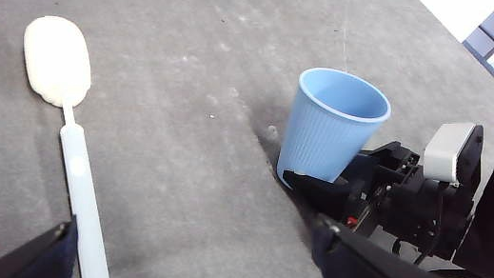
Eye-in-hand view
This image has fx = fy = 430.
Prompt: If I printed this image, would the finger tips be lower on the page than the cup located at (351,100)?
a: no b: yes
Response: b: yes

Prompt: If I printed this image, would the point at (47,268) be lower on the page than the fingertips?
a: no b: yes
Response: b: yes

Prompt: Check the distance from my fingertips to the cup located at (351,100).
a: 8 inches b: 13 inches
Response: b: 13 inches

